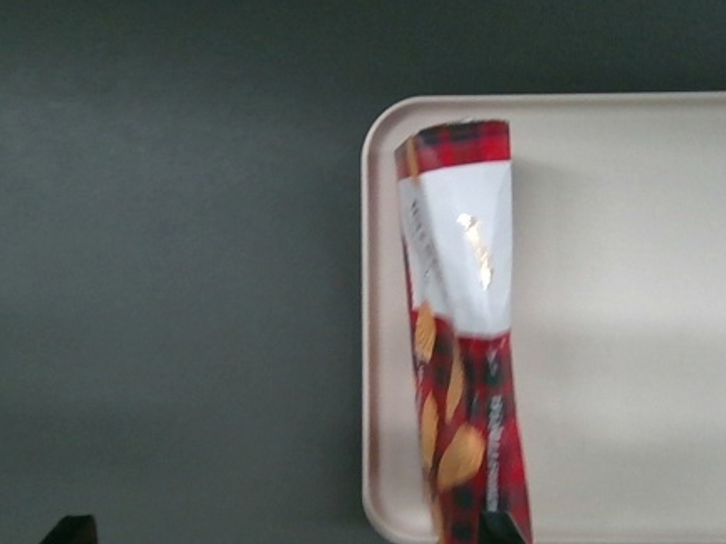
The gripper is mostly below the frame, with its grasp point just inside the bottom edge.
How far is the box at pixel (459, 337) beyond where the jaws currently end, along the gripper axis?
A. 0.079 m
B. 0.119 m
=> B
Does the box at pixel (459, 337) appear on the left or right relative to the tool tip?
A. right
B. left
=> A
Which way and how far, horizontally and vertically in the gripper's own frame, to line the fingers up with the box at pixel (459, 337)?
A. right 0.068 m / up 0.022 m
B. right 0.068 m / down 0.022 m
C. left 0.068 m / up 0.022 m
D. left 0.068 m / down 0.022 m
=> A
